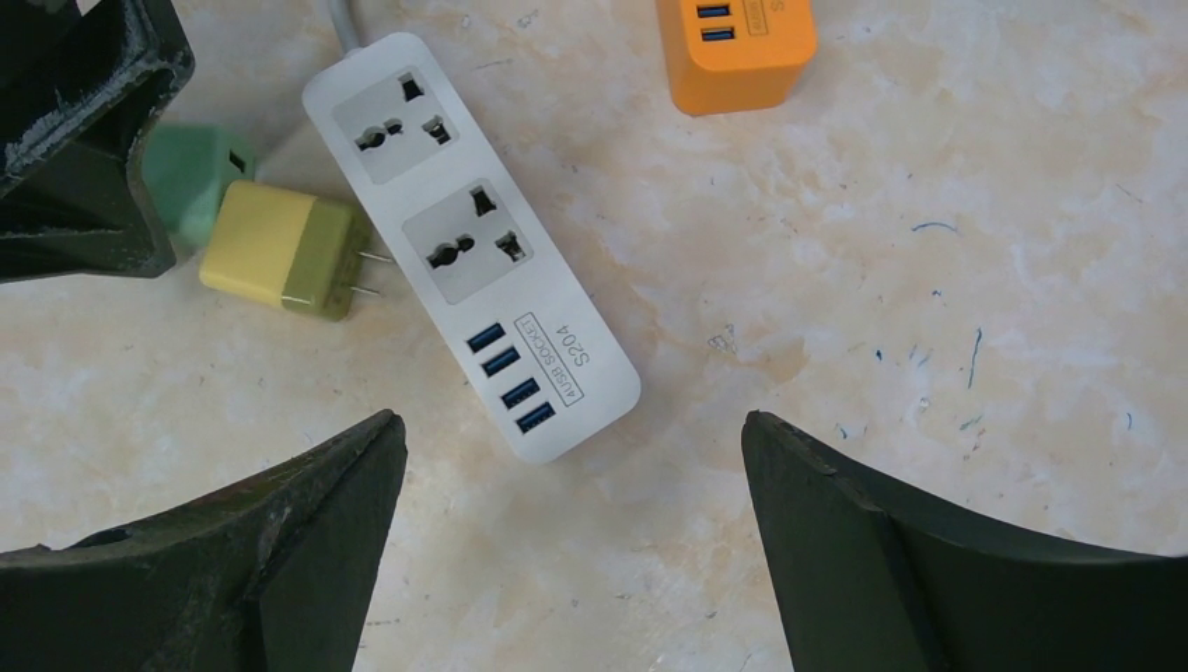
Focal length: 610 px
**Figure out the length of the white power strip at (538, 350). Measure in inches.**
6.2 in

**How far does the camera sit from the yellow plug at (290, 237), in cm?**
20.7 cm

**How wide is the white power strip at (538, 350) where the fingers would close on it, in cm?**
4.8 cm

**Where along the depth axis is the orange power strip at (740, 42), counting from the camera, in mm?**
218 mm

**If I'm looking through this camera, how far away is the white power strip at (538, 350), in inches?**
7.9 in

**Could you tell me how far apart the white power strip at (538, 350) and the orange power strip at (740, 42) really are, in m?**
0.133 m

